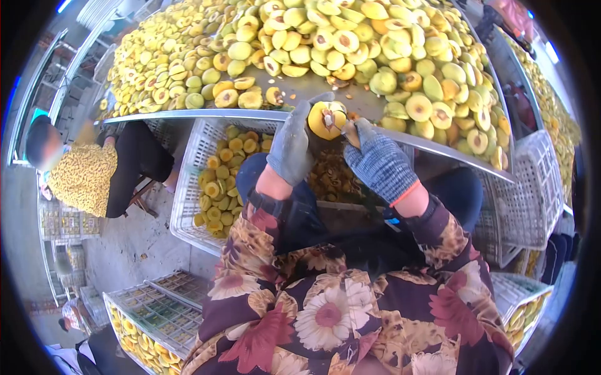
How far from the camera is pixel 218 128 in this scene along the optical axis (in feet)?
2.54

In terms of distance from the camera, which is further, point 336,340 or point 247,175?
point 247,175

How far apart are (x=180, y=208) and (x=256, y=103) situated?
1.646ft

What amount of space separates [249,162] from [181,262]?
0.88 m

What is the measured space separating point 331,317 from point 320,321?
1.4cm

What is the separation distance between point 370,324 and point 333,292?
0.07 m

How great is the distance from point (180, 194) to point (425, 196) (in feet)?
2.44

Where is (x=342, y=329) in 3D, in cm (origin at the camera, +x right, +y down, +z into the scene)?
(5.4, 15.5, 16.6)

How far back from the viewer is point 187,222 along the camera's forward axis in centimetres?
70.8

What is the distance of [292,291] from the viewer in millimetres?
267

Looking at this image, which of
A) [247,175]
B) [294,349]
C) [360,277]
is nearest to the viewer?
[294,349]

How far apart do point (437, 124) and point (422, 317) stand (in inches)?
15.45

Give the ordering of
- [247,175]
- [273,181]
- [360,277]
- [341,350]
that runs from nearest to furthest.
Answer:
[341,350] → [360,277] → [273,181] → [247,175]

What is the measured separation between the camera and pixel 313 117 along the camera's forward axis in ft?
0.94

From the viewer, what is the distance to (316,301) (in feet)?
0.72

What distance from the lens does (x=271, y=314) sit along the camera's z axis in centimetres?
19.4

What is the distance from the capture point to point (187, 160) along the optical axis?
2.120 feet

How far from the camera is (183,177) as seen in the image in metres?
0.64

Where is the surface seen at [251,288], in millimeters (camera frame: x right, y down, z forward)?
(-65, 151, 260)

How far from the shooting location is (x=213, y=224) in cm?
72.3

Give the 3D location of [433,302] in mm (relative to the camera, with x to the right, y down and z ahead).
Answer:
(184, 149, 169)
